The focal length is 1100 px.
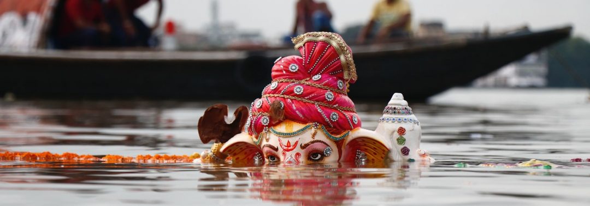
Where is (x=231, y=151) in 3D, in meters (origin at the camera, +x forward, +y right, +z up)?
(6.66, -0.38, -0.29)

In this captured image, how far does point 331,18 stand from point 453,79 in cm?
386

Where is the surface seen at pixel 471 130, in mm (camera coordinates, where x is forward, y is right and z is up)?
(11133, 1785, -279)

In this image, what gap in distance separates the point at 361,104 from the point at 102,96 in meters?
5.65

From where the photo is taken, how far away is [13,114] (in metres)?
14.6

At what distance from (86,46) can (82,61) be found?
0.56 meters

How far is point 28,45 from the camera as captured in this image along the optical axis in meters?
22.5

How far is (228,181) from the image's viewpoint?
5.37 m

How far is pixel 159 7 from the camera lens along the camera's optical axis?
22.9 m

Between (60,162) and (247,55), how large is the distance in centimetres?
1481

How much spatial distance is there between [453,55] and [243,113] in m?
15.7

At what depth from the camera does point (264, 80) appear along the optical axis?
71.2 ft

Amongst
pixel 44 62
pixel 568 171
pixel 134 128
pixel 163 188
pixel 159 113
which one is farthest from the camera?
pixel 44 62

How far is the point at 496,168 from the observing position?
6211 millimetres

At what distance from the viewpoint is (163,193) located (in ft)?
15.8

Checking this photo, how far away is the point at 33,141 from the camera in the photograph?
29.2ft

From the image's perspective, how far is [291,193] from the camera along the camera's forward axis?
473cm

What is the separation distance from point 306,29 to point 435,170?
575 inches

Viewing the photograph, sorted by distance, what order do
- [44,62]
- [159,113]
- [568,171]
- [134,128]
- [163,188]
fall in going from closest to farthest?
1. [163,188]
2. [568,171]
3. [134,128]
4. [159,113]
5. [44,62]

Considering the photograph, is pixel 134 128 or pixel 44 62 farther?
pixel 44 62

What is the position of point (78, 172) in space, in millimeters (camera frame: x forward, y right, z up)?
(5883, -1156, -372)

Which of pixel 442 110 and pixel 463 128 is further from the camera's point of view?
pixel 442 110

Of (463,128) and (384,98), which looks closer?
(463,128)
